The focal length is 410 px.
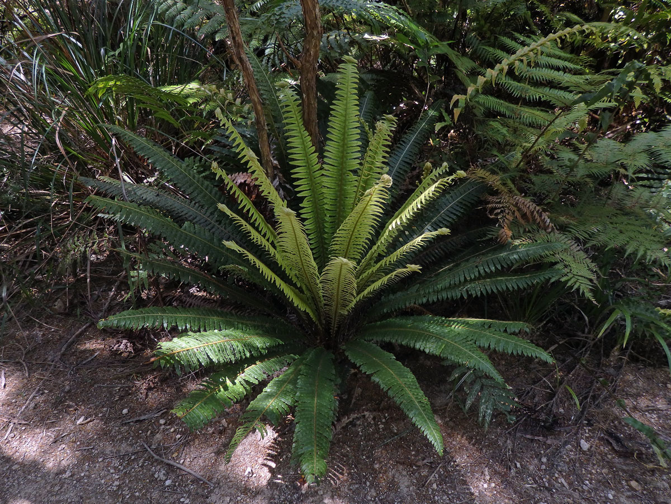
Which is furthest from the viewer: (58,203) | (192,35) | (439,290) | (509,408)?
(192,35)

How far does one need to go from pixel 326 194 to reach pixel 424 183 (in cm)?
41

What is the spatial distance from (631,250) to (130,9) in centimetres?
308

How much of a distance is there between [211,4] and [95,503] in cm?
277

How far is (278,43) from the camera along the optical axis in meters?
2.89

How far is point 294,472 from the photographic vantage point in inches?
60.6

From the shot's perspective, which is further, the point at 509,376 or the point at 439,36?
the point at 439,36

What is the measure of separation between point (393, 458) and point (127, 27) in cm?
290

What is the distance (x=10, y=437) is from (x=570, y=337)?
2525 mm

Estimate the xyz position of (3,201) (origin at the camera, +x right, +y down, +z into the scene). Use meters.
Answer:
(-1.88, -0.28, 2.32)

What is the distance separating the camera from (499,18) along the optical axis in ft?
8.64

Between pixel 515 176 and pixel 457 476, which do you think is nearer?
pixel 457 476

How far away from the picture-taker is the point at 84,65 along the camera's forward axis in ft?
8.02

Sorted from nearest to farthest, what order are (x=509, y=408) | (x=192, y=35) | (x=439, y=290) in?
(x=509, y=408) < (x=439, y=290) < (x=192, y=35)

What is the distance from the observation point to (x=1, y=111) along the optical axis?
249 cm

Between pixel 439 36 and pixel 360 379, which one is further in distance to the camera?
pixel 439 36

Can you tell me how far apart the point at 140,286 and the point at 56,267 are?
0.58 m

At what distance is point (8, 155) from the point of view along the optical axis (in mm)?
2428

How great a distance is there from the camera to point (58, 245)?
225 centimetres

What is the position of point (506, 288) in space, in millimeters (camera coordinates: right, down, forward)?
(755, 162, 1810)

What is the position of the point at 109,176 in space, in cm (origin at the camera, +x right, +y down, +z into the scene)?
(-132, -44, 240)

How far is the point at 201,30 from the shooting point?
254 cm

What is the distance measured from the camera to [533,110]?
202cm
